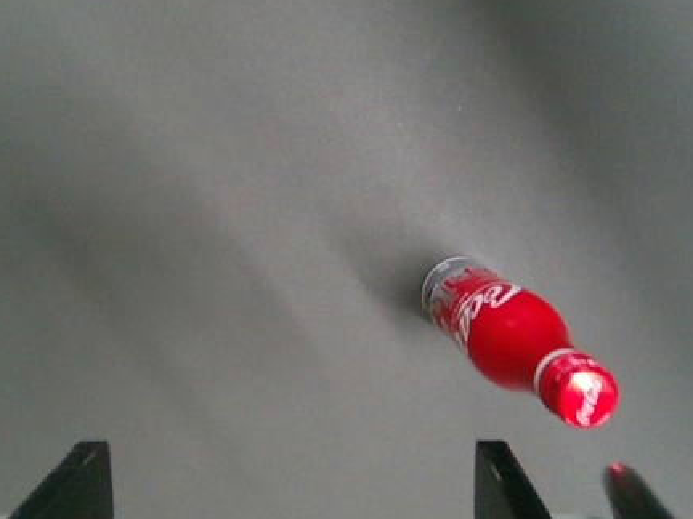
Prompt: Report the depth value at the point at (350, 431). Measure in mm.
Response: ~429mm

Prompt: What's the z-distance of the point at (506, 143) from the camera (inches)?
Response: ~16.1in

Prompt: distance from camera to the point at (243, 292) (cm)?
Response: ~39.8cm

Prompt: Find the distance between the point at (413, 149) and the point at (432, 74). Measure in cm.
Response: ~4.9cm

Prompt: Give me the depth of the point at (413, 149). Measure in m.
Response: ~0.400m

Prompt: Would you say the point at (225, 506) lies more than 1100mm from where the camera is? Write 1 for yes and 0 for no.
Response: 0

